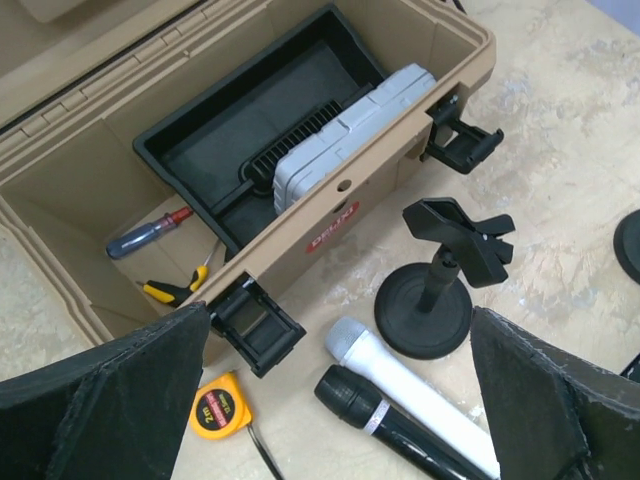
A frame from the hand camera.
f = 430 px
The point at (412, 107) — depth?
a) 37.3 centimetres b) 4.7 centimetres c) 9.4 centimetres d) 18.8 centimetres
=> a) 37.3 centimetres
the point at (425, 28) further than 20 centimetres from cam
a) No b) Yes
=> b) Yes
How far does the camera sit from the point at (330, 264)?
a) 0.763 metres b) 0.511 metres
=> b) 0.511 metres
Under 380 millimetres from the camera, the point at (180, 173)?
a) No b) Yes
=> a) No
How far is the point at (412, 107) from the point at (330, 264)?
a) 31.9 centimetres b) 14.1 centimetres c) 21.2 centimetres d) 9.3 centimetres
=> c) 21.2 centimetres
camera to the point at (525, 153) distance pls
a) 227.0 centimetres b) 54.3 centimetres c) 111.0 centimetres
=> b) 54.3 centimetres
